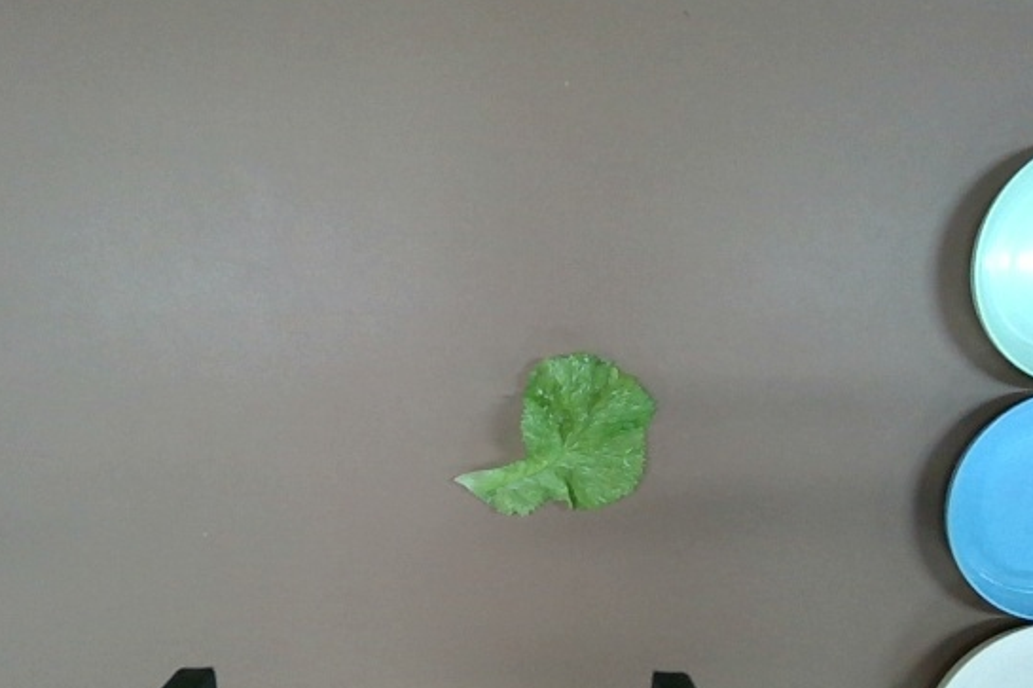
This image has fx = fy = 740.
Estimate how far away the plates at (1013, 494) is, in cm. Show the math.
True span ≈ 17.6 cm
Edges: (1013, 408), (1013, 613)
Apparent span = 613 − 408 = 205 px
Distance from the camera = focal length × true span / apparent span = 740 × 17.6 / 205 = 63.5 cm
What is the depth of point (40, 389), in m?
0.60
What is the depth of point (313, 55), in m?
0.57
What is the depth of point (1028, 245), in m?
0.58
